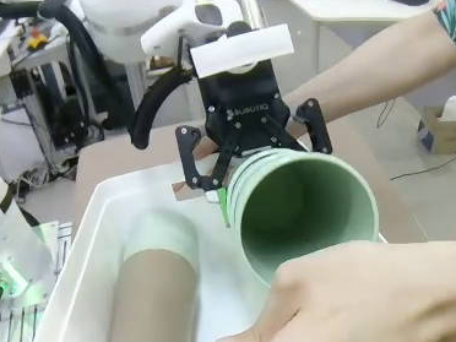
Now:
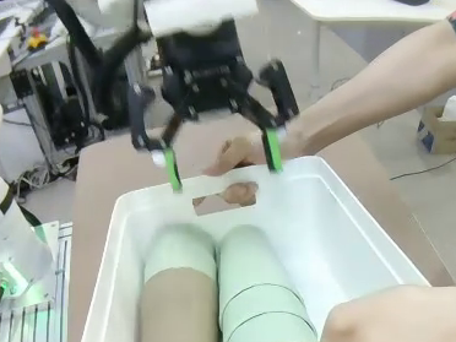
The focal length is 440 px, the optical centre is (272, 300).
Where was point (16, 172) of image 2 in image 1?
[15, 171]
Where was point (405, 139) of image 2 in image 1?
[405, 139]
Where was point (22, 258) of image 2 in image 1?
[22, 257]
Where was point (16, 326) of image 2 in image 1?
[15, 326]
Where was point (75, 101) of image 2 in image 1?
[74, 101]
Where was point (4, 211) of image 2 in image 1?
[4, 210]
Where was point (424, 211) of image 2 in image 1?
[424, 211]
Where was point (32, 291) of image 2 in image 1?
[31, 291]
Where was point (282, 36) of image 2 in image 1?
hidden
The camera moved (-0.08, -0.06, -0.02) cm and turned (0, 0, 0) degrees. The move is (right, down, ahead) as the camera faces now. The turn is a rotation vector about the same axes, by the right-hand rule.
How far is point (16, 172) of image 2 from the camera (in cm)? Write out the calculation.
Match in image 1: (15, 171)
Lens distortion: too large to triangulate
Estimated depth ~ 219.4 cm
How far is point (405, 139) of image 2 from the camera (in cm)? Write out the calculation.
Match in image 1: (405, 139)
Lens distortion: too large to triangulate
Estimated depth ~ 240.1 cm
